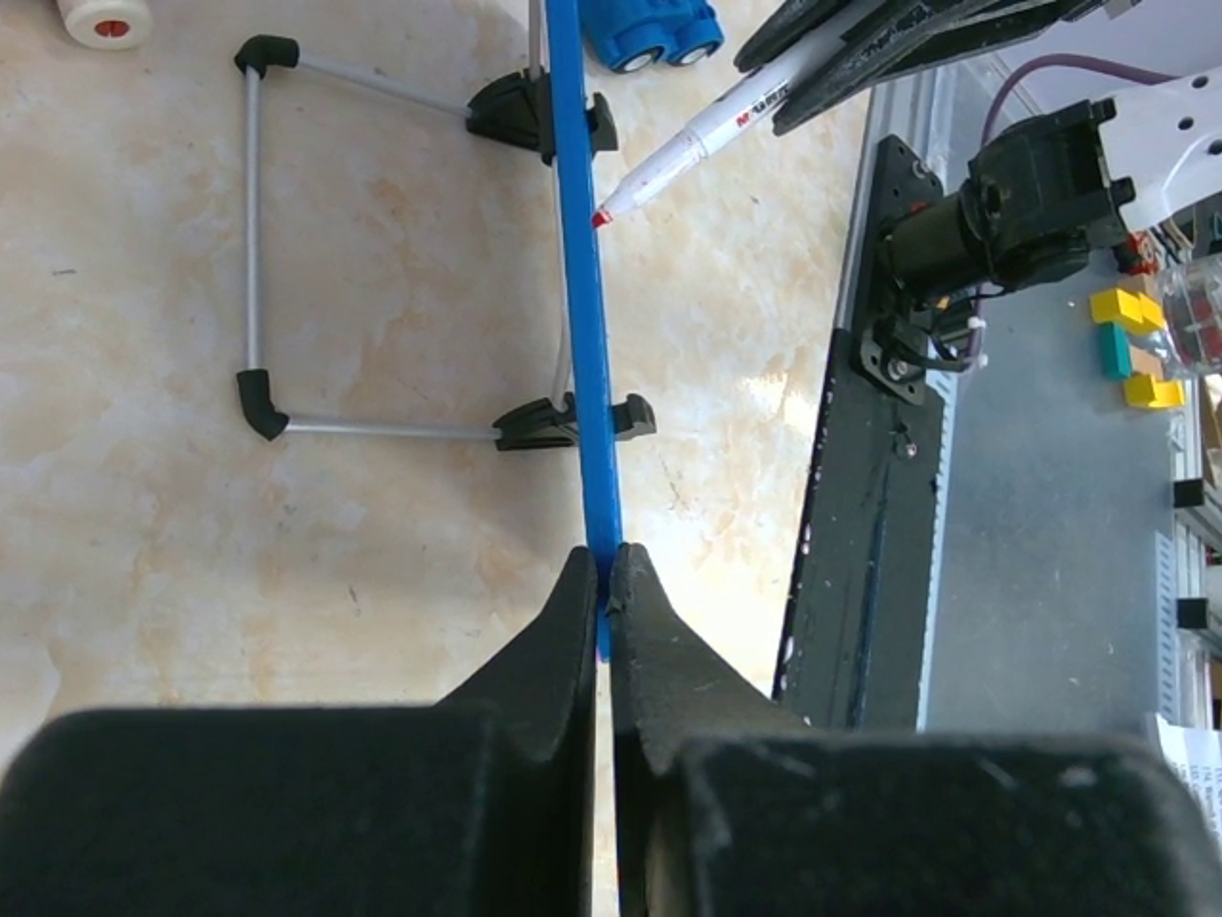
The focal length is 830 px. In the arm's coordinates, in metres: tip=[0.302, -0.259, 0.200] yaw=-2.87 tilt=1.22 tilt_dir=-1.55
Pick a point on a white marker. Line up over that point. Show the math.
White marker: pixel (755, 96)
Where the gripper would land: (314, 625)
Offset right in the image ≈ 0.037 m
Offset up in the image ≈ 0.114 m
Image right, in the arm's axes = (cos(yaw), sin(yaw)) = (cos(-2.87), sin(-2.87)) = (-0.963, -0.268)
Image up, in the arm's axes = (-sin(yaw), cos(yaw)) = (0.268, -0.963)
Move = offset right × image right + offset up × image up = 0.037 × (-0.963, -0.268) + 0.114 × (0.268, -0.963) = (-0.005, -0.120) m
Goal = tip + move = (0.302, -0.259) + (-0.005, -0.120) = (0.297, -0.379) m
Distance to move = √((-0.005)² + (-0.120)²) = 0.120 m
Lined up before the move (within 0.02 m)? 0.120 ≥ 0.02, so no
